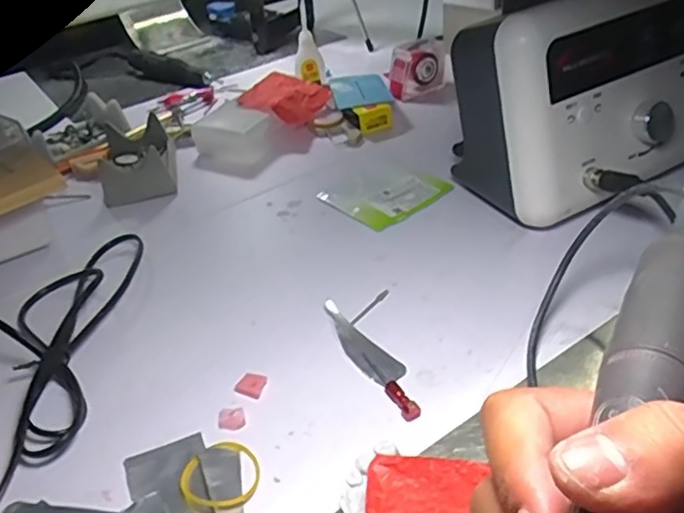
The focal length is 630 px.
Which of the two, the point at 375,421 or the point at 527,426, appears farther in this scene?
the point at 375,421

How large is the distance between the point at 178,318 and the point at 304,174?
20.2 cm

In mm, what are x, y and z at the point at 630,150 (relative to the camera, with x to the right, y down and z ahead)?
(217, -80, 474)

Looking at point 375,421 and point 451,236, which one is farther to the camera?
point 451,236

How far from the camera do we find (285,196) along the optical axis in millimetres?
555

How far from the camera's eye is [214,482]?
0.323m

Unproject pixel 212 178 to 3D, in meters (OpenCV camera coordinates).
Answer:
(-0.122, -0.074, 0.595)

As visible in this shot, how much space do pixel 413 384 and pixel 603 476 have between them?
0.231m

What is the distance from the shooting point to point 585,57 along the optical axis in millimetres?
424

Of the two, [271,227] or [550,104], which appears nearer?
[550,104]

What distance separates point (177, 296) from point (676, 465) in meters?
0.367

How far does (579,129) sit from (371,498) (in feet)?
0.974

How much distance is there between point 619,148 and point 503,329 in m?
0.180

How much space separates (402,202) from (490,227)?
0.076 m

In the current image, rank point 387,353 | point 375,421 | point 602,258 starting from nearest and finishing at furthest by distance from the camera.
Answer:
point 375,421, point 387,353, point 602,258

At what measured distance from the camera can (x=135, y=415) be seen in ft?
1.205

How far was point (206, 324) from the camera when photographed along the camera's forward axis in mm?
427

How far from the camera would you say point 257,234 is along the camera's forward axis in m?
0.514

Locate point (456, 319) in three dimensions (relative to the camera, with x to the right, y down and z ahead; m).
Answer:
(0.074, 0.041, 0.409)

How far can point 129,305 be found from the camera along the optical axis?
445mm

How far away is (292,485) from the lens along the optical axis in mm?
324

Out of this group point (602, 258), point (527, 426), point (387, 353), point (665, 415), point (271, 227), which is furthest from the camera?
point (271, 227)

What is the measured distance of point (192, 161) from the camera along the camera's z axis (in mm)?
624
